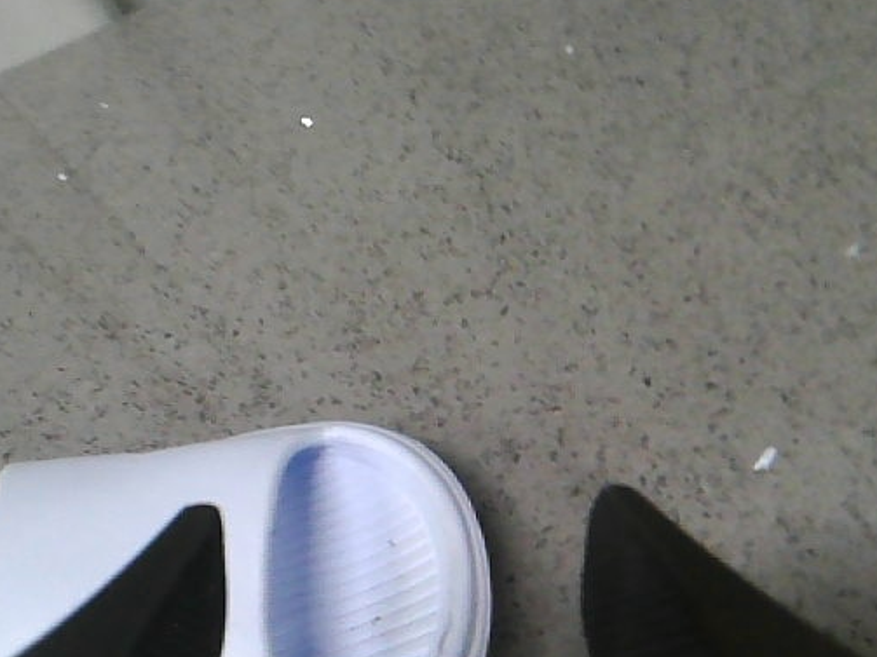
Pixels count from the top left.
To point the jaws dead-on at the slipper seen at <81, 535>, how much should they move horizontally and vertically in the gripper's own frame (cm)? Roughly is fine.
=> The in-plane displacement from the gripper axis to the slipper seen at <81, 535> amounts to 8 centimeters to the left and 6 centimeters down.
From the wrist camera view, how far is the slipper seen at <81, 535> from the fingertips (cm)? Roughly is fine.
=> Right now, the slipper seen at <81, 535> is 13 centimeters from the gripper tips.
